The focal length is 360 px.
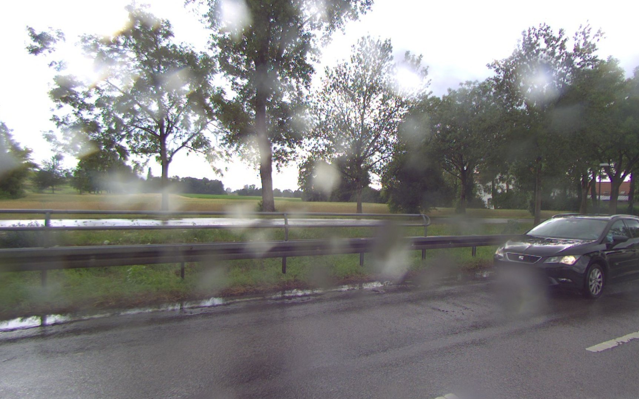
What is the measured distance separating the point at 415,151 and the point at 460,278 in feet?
68.4

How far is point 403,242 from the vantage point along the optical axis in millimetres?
8779

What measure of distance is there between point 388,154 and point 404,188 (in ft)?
11.5

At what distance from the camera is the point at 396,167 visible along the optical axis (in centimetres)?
3293

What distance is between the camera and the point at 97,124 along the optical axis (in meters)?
18.4

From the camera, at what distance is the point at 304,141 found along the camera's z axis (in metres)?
31.0

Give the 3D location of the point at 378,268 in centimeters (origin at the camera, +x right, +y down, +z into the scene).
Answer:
(133, 149, 812)

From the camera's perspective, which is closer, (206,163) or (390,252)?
(390,252)

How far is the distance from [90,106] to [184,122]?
14.9ft

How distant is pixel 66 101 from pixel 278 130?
1186 cm

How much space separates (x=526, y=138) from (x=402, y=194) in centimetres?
1316

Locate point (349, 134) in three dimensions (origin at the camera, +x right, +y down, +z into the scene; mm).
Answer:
(2644, -5349, 31375)

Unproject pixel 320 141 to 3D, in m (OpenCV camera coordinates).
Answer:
(0.11, -4.67, 30.72)

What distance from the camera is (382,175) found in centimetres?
3437

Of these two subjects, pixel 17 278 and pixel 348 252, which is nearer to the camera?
pixel 17 278

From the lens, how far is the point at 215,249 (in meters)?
6.71

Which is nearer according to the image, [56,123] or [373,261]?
[373,261]

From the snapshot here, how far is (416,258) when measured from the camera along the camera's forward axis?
31.1 feet

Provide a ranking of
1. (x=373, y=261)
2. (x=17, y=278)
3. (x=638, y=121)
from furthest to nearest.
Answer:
(x=638, y=121), (x=373, y=261), (x=17, y=278)

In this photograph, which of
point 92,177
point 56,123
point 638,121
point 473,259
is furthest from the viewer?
point 638,121

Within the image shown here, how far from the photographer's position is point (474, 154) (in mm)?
25880

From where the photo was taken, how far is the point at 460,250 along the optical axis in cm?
1128

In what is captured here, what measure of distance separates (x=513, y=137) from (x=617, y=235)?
57.3ft
